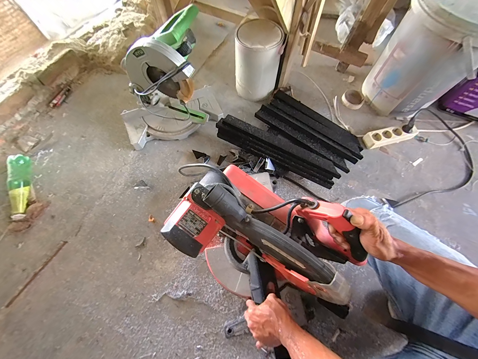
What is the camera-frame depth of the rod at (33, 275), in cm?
62.9
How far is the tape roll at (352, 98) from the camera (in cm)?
91.5
